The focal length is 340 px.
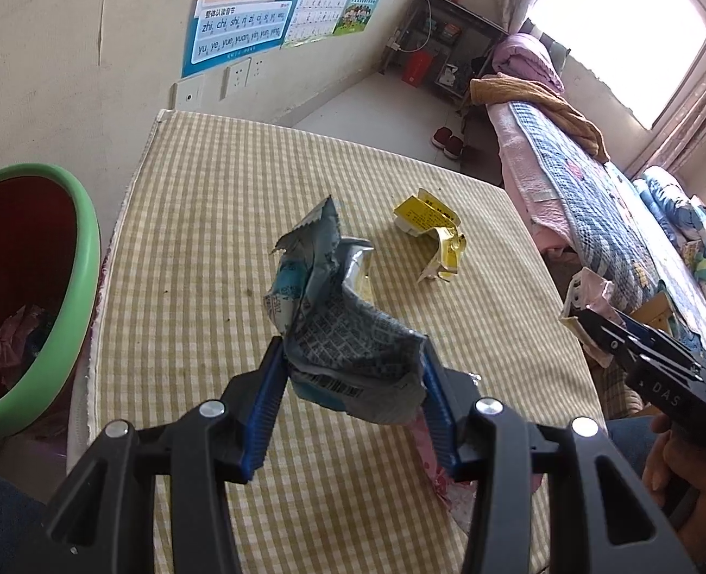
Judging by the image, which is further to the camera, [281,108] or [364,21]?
[364,21]

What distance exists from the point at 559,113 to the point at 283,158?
4.826ft

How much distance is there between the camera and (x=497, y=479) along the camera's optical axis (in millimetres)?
54

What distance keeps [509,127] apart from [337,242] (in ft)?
3.736

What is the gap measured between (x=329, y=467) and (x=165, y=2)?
623 millimetres

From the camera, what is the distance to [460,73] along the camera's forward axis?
1978 mm

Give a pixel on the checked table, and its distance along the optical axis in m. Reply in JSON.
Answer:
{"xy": [202, 257], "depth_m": 0.249}

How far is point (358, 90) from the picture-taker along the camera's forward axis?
5.468ft

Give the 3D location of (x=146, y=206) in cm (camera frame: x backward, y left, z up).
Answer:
(-25.0, 18.5, 6.8)

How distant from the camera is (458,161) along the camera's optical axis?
5.049 ft

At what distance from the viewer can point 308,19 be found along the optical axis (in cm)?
75.5

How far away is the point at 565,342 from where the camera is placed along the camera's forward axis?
36.7 centimetres

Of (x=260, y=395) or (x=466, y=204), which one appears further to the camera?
(x=466, y=204)

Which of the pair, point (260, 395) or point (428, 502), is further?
point (428, 502)

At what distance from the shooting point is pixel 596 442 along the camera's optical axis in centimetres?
5.8

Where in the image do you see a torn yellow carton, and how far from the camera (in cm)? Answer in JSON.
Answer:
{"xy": [424, 215], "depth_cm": 33.6}

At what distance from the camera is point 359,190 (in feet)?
1.220

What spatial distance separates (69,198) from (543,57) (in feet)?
8.082

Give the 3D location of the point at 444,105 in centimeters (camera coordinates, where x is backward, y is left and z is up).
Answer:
(-208.5, -66.6, 129.8)
